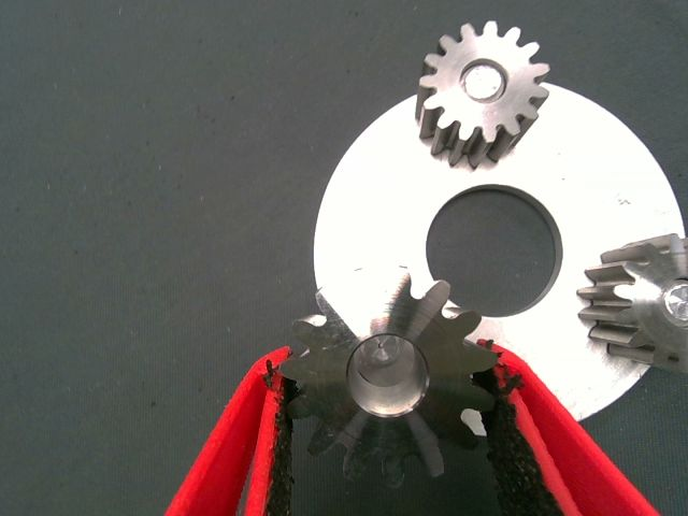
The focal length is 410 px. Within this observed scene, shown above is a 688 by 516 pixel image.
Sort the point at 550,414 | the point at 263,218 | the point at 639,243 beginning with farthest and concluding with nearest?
the point at 263,218 > the point at 639,243 > the point at 550,414

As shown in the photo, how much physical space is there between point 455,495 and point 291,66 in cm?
19.1

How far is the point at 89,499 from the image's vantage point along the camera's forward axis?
0.170m

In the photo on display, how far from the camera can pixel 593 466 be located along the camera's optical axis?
0.061m

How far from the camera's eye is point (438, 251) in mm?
166

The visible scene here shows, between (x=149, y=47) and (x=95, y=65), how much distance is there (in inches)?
1.08

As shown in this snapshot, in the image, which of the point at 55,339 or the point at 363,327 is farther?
the point at 55,339

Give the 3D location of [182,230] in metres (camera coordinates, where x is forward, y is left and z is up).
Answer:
(0.178, 0.073, 0.009)

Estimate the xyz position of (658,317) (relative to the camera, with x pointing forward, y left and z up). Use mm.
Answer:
(127, -95, -20)

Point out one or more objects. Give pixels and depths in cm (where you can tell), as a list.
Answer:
- larger gear (389, 375): 8.5 cm
- silver ring plate (603, 205)

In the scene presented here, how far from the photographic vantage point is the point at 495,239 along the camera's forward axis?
16.6cm

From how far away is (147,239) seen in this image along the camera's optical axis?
17.9 cm

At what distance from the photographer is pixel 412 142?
6.58 inches

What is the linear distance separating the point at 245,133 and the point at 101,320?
0.336ft

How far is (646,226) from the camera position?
0.155 metres

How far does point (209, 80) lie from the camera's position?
7.34 inches

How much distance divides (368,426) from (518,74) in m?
0.123

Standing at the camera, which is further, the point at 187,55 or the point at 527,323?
the point at 187,55
